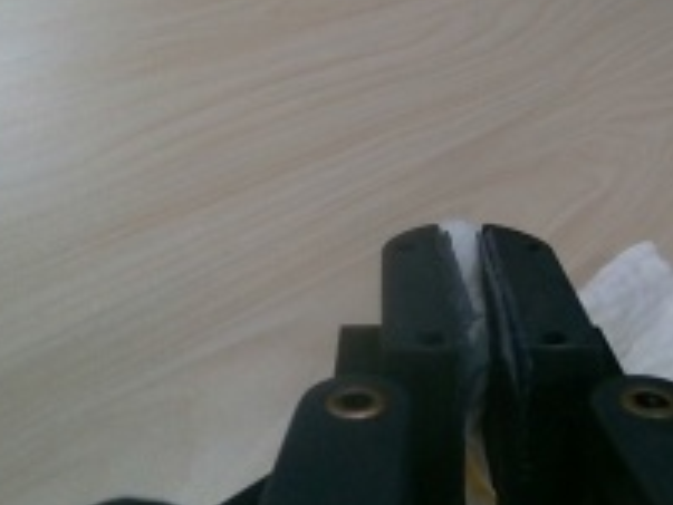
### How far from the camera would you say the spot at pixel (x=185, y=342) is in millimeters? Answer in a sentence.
The spot at pixel (x=185, y=342) has a depth from the camera of 248 mm.

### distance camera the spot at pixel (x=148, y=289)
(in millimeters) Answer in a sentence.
The z-distance from the camera to the spot at pixel (x=148, y=289) is 258 mm.

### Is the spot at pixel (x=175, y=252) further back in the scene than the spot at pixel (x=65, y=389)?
yes

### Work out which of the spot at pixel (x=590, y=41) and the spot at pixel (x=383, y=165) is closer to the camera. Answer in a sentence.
In this photo, of the spot at pixel (x=590, y=41) and the spot at pixel (x=383, y=165), the one closer to the camera is the spot at pixel (x=383, y=165).

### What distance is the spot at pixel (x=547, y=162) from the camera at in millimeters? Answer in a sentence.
Judging by eye, the spot at pixel (x=547, y=162) is 372 mm from the camera.

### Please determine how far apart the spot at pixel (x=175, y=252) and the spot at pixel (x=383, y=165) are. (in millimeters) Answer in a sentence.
Measured point to point, the spot at pixel (x=175, y=252) and the spot at pixel (x=383, y=165) are 110 mm apart.

